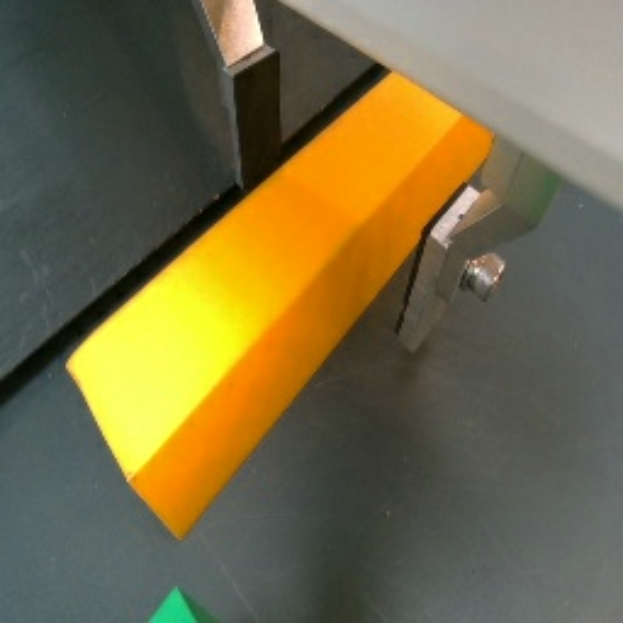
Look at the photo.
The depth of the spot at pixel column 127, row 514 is 11.9 centimeters.
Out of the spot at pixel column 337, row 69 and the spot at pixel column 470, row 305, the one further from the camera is the spot at pixel column 337, row 69.
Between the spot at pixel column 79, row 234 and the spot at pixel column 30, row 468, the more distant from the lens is the spot at pixel column 79, row 234.
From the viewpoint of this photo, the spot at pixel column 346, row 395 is 13.4 centimeters away.
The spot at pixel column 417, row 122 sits 14.6 centimeters from the camera.
